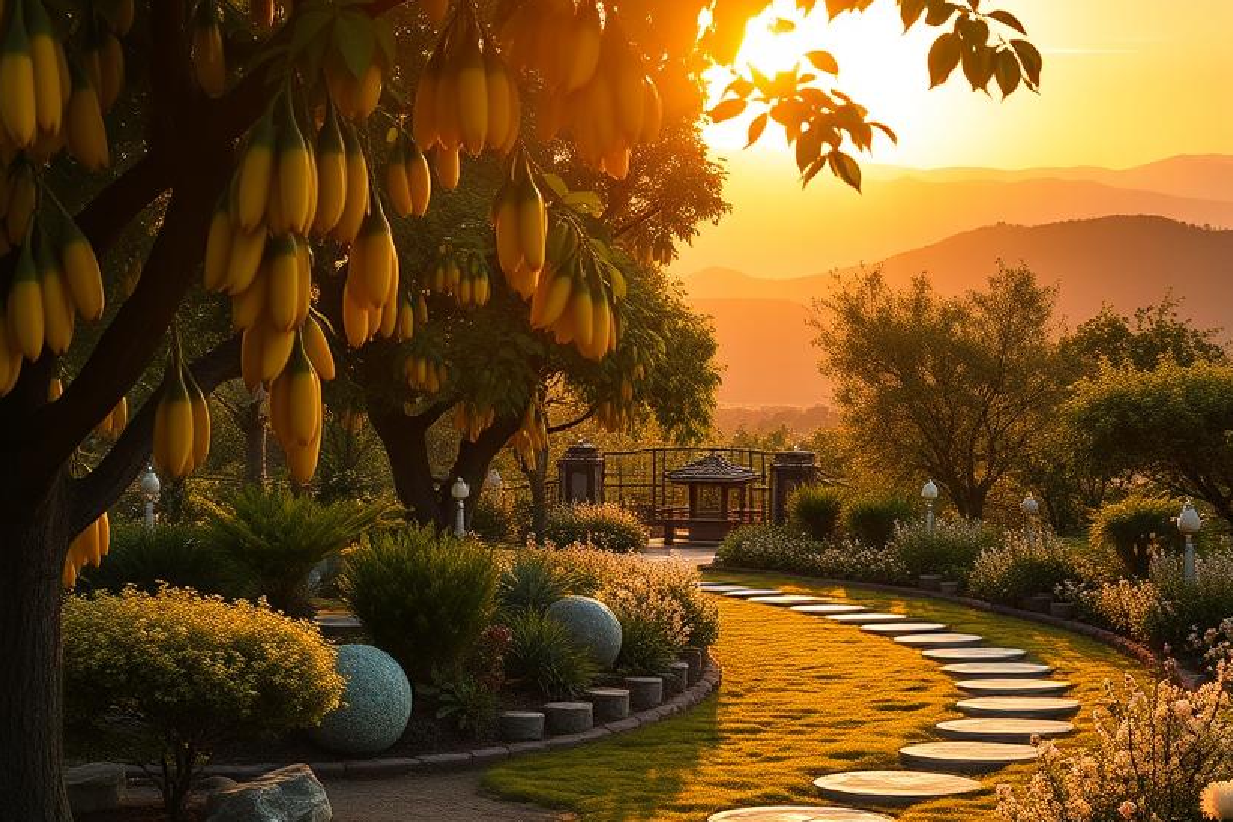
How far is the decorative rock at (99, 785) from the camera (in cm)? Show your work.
Endpoints: (65, 786), (125, 786)
Actual size ≈ 30.6 cm
Size in the image = 125 - 65 = 60 px
Focal length ≈ 1720 px
Distance = focal length · actual size / size in the image = 1720 · 30.6 / 60 = 877.2 cm
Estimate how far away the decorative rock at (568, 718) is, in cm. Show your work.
Endpoints: (544, 718), (593, 718)
Actual size ≈ 32.5 cm
Size in the image = 593 - 544 = 49 px
Distance = focal length · actual size / size in the image = 1720 · 32.5 / 49 = 1140.8 cm
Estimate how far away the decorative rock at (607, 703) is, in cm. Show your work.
Endpoints: (588, 696), (630, 696)
Actual size ≈ 28.2 cm
Size in the image = 630 - 588 = 42 px
Distance = focal length · actual size / size in the image = 1720 · 28.2 / 42 = 1154.9 cm
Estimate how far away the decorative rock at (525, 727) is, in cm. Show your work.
Endpoints: (499, 727), (545, 727)
Actual size ≈ 29.4 cm
Size in the image = 545 - 499 = 46 px
Distance = focal length · actual size / size in the image = 1720 · 29.4 / 46 = 1099.3 cm
